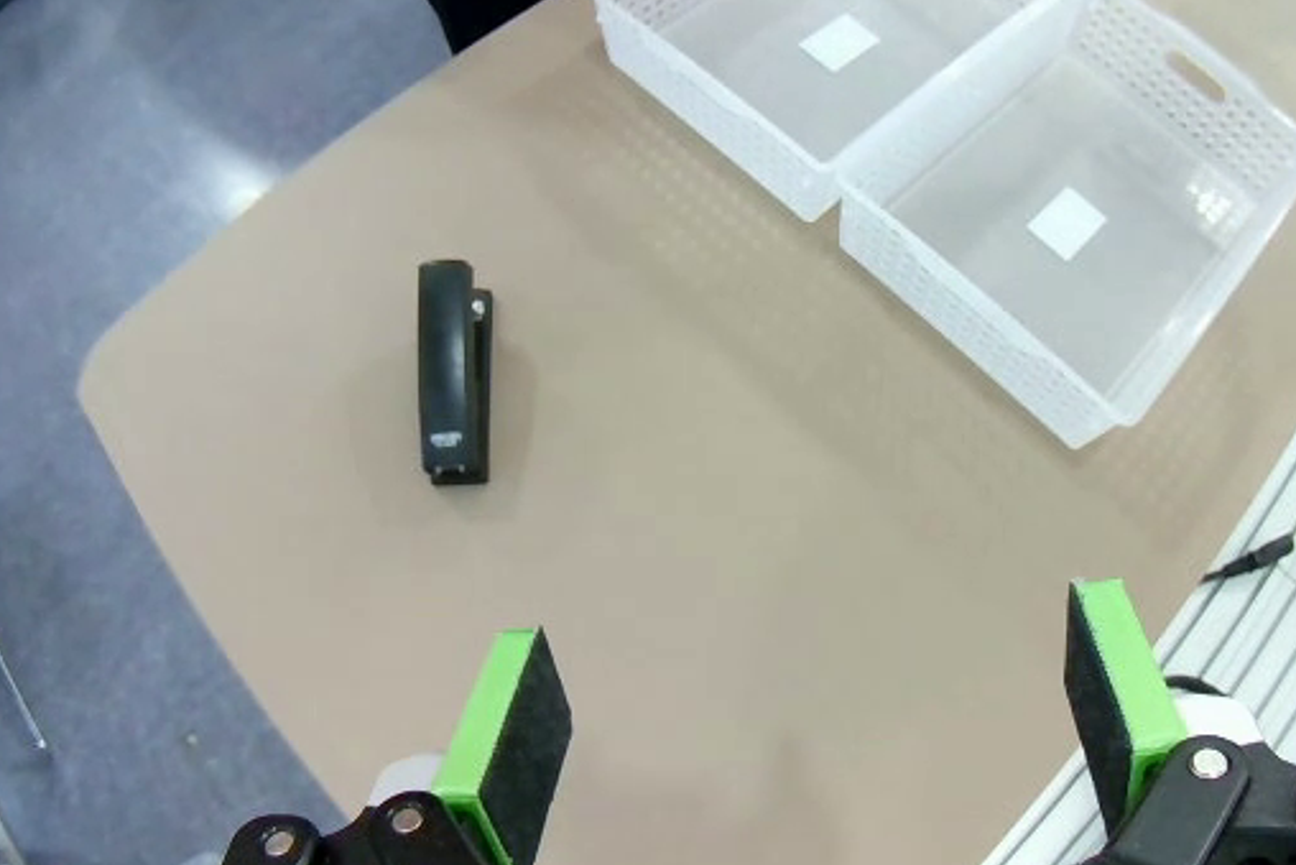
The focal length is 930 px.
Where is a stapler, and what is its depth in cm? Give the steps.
Location: (450, 373)
Opposite edges: (454, 261), (454, 483)
Size in the image = 483 - 261 = 222 px
Physical size: about 11.9 cm
Depth = focal length * physical size / size in the image = 930 * 11.9 / 222 = 49.9 cm
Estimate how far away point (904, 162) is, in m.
0.566
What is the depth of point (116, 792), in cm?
114.7
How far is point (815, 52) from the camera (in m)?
0.635
